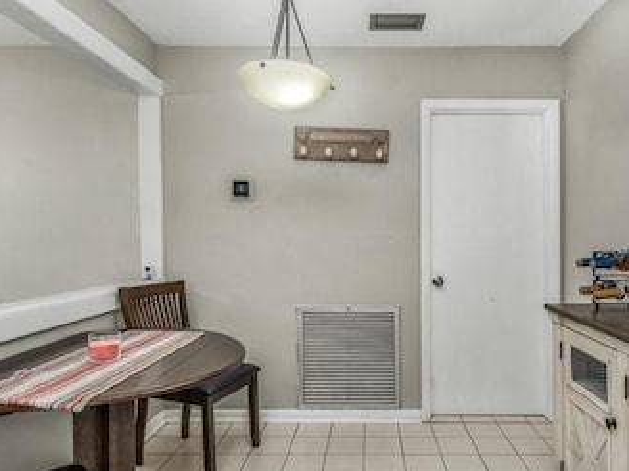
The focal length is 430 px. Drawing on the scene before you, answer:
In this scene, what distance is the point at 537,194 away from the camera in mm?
2799

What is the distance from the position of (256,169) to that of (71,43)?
1.17m

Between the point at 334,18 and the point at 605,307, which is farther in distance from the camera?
the point at 334,18

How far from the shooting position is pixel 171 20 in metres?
2.72

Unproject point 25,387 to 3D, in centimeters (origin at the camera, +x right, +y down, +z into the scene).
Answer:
(-90, 49, 145)

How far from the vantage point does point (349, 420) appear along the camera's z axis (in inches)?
113

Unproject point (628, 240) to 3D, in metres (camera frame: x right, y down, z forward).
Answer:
(1.63, 0.03, 2.04)

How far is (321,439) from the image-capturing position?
8.71 ft

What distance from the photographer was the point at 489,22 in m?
2.54

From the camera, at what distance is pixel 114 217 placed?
2789mm

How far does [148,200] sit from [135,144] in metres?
0.37

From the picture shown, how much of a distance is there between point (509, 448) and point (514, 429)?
0.27 m

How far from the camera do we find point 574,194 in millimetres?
2613

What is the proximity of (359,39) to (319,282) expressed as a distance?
5.31 feet

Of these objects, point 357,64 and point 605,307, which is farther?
point 357,64

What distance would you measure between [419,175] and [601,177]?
1.08 meters

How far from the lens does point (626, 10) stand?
2.08 meters

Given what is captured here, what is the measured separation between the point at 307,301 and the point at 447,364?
3.50 feet

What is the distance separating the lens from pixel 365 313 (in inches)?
113

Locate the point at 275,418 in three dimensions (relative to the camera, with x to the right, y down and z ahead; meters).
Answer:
(-0.24, 1.26, 2.92)

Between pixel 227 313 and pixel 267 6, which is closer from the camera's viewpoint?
pixel 267 6
